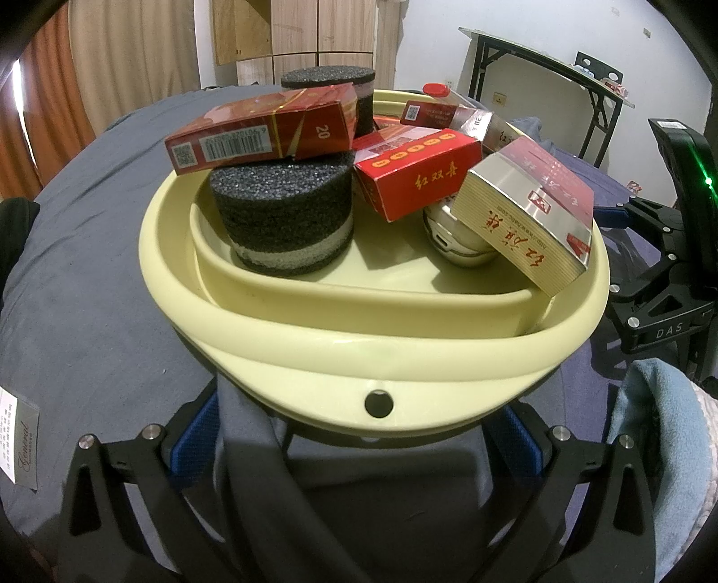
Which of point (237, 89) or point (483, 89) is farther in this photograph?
point (483, 89)

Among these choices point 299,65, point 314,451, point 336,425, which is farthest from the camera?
point 299,65

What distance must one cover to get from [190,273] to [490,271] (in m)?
0.14

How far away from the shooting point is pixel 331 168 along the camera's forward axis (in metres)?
0.10

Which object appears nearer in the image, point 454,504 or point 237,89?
point 454,504

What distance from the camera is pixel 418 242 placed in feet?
0.45

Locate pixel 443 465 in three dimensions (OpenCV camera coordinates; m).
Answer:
(0.032, 0.063, 0.087)

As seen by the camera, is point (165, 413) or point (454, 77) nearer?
point (165, 413)

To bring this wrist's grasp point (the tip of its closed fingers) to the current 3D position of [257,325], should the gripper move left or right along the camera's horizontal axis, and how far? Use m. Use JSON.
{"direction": "left", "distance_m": 0.027}

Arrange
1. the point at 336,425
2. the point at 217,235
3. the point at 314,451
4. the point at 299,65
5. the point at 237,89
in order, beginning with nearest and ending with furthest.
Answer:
the point at 336,425 → the point at 314,451 → the point at 217,235 → the point at 237,89 → the point at 299,65

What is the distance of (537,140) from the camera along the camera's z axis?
0.24 meters

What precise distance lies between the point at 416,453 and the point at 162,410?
0.11 m

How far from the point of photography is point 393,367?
0.218ft

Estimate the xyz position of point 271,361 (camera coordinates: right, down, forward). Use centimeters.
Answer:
(-2.3, 1.6, 6.9)

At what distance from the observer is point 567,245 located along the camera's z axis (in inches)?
2.90

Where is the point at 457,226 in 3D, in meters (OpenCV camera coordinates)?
(0.042, -0.031, 0.109)

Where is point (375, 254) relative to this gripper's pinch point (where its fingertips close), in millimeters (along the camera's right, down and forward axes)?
(9, -56, 3)

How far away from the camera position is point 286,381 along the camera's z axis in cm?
6.7

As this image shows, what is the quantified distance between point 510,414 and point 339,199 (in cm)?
10.7

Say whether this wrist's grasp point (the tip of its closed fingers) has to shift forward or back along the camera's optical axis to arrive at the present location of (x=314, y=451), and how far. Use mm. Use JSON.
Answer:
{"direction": "back", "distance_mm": 41}

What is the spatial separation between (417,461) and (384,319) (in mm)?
55

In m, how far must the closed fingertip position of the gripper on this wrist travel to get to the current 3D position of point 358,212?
0.08

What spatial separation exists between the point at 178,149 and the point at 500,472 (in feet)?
0.68

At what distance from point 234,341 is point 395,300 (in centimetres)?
5.0

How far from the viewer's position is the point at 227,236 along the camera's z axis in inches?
5.21

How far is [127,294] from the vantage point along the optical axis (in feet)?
0.41

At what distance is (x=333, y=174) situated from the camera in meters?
0.10
